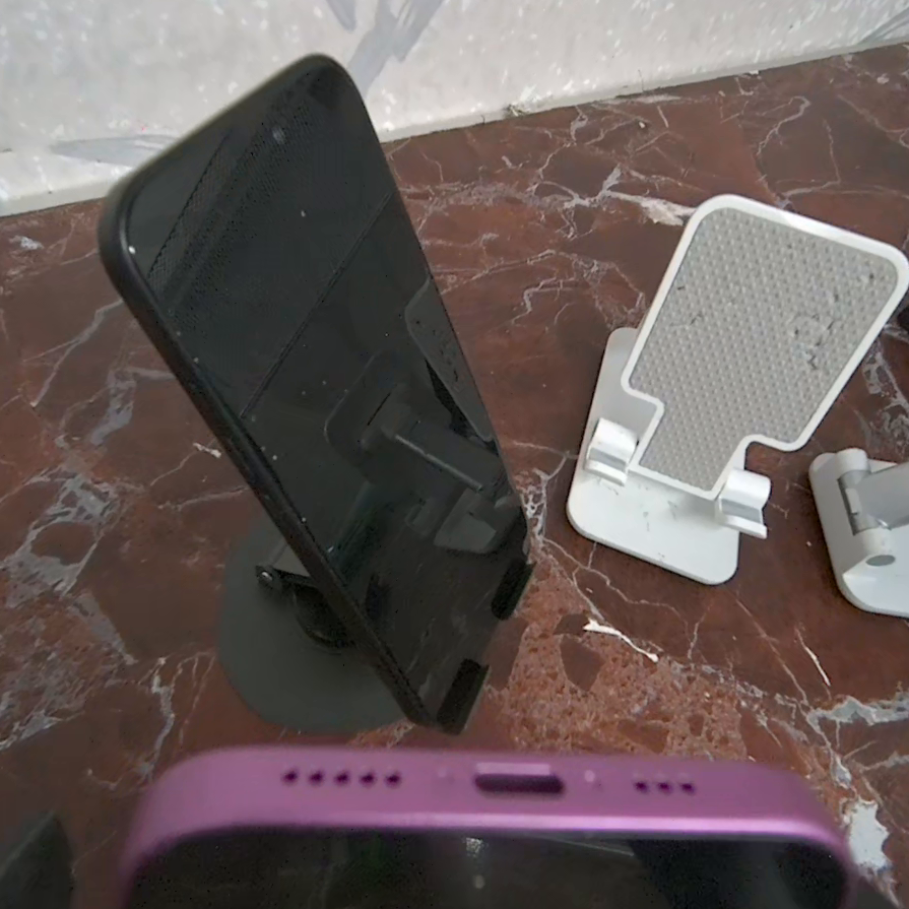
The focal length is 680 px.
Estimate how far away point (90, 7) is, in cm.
31.5
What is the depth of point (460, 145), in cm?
39.5
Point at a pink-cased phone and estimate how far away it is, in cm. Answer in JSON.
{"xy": [231, 788], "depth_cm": 5.8}
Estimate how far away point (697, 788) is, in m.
0.06
